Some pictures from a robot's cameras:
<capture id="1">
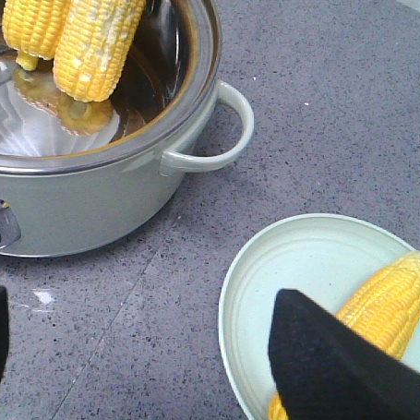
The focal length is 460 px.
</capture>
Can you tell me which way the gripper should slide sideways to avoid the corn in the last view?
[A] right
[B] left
[A] right
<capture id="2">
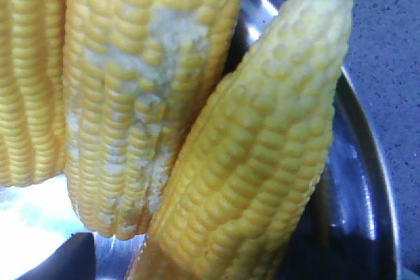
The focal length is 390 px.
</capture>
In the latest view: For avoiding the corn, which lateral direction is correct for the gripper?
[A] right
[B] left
[A] right
